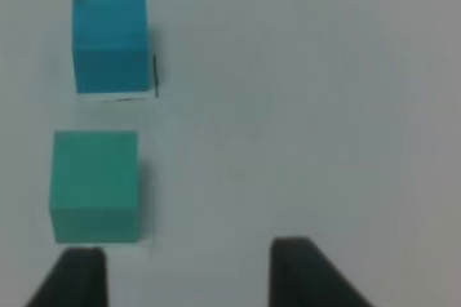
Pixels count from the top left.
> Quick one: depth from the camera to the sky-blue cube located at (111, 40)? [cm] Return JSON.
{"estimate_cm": 41.0}
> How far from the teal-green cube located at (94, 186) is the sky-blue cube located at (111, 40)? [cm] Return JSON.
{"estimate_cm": 8.6}
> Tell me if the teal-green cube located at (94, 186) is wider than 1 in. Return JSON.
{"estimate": true}
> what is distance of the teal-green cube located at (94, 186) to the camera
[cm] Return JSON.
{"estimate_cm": 36.1}
